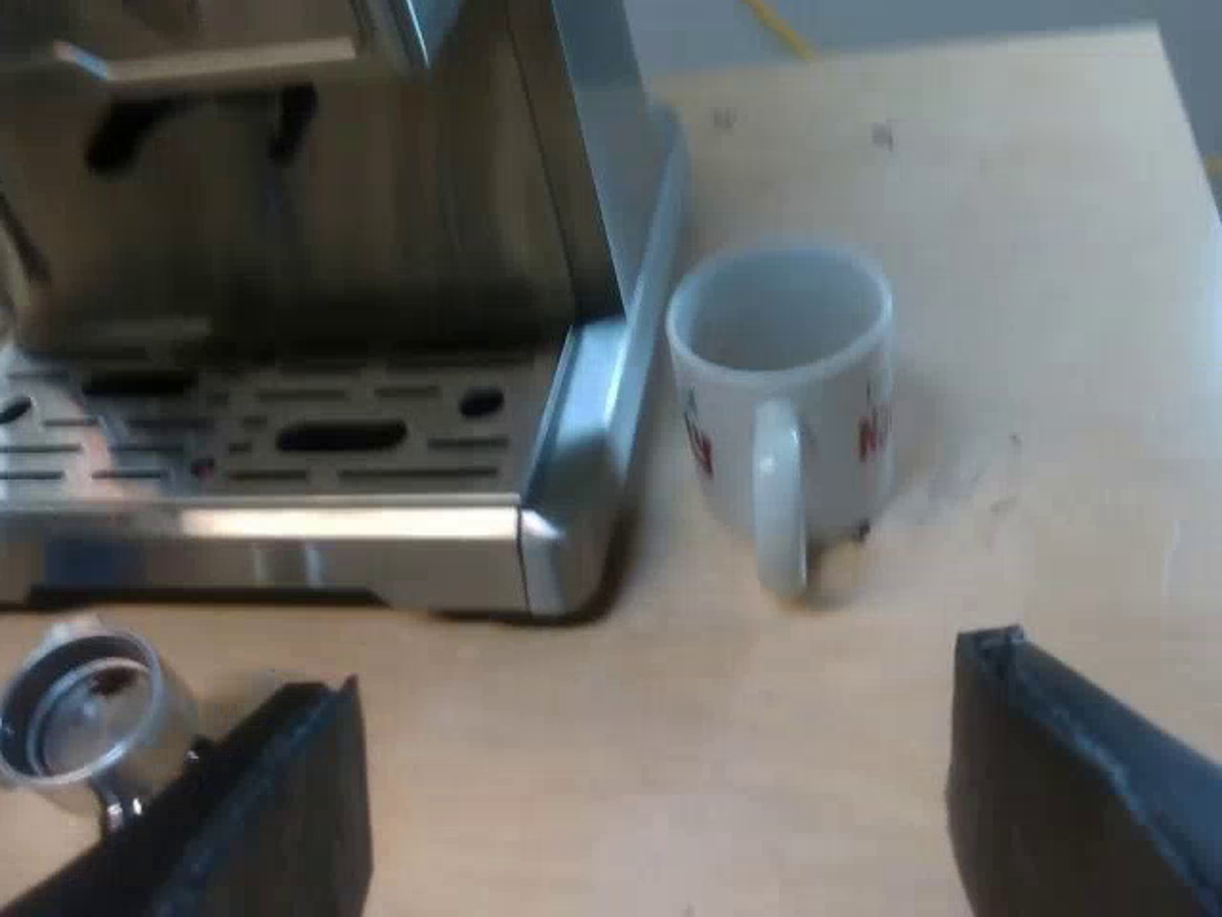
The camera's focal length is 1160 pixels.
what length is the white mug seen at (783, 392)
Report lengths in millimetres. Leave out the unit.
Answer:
127
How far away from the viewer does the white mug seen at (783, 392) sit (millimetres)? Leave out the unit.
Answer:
400
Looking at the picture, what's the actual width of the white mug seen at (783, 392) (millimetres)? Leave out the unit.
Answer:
75
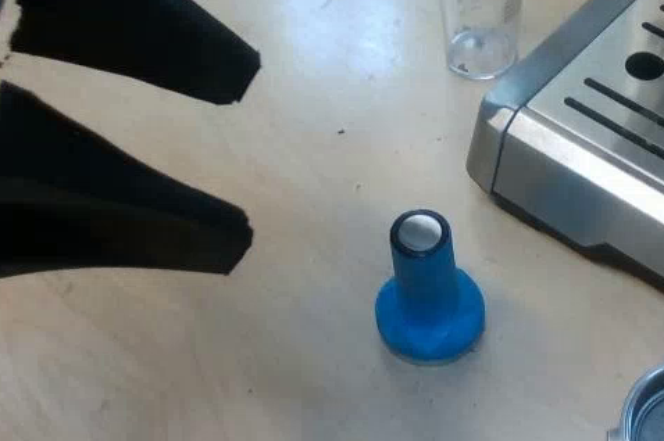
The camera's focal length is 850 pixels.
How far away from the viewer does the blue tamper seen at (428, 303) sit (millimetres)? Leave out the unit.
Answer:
362
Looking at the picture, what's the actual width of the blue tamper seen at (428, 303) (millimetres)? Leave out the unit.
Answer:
44
